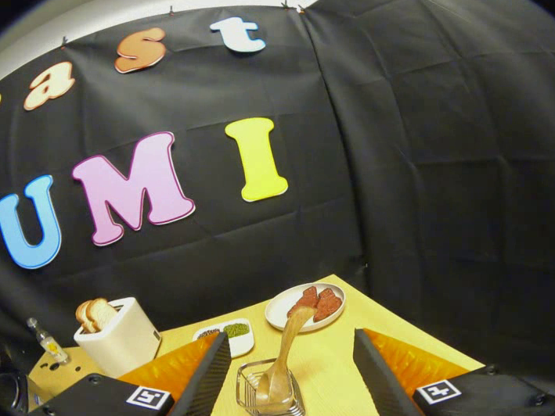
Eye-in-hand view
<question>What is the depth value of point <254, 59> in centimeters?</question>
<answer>about 84.6 centimetres</answer>
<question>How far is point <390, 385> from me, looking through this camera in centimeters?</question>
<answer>about 6.6 centimetres</answer>
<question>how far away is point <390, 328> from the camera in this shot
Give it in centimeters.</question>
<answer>about 40.8 centimetres</answer>
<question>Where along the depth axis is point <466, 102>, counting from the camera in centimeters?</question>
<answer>about 56.1 centimetres</answer>
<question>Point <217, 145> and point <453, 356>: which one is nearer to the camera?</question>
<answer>point <453, 356></answer>
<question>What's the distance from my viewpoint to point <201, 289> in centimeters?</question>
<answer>about 75.5 centimetres</answer>
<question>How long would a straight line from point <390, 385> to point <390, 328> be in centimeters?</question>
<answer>about 43.1 centimetres</answer>
